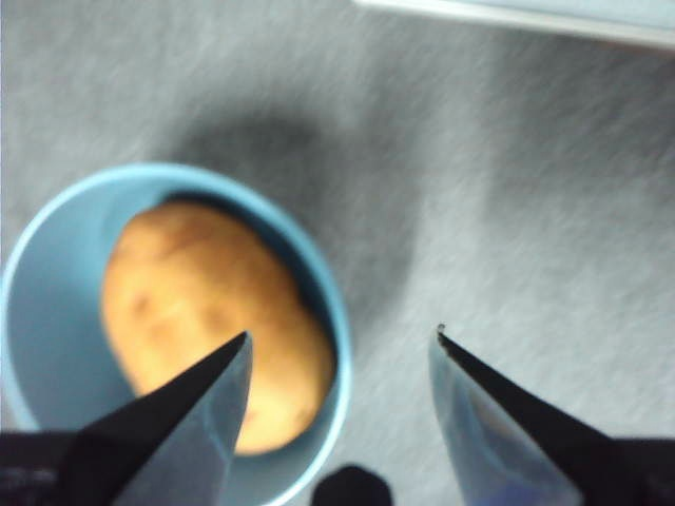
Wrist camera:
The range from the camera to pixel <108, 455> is 6.2 cm.
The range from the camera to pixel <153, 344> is 15.6 cm.
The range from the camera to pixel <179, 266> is 15.3 cm.
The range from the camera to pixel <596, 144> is 17.8 cm.
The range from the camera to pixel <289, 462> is 17.1 cm.
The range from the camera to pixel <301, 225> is 20.2 cm.
